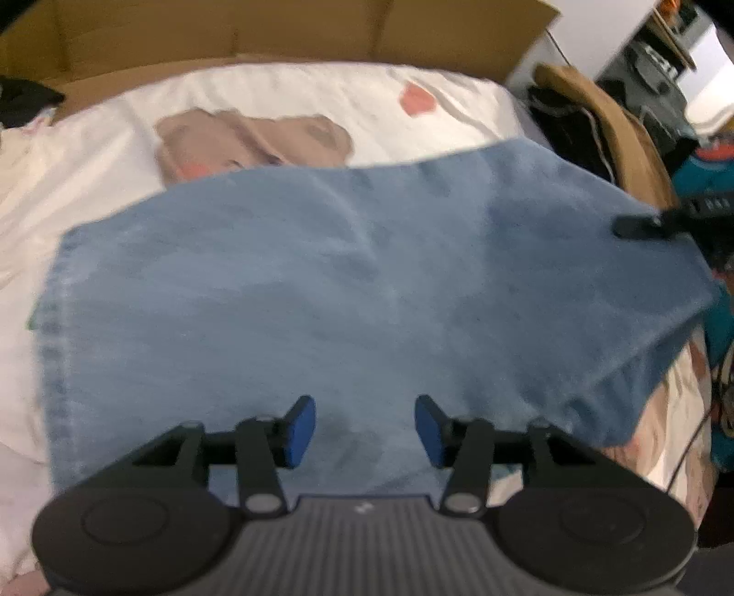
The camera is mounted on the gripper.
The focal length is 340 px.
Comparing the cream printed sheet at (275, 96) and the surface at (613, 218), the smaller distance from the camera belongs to the surface at (613, 218).
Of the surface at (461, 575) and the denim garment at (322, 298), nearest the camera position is the surface at (461, 575).
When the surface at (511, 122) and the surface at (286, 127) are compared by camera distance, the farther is the surface at (511, 122).
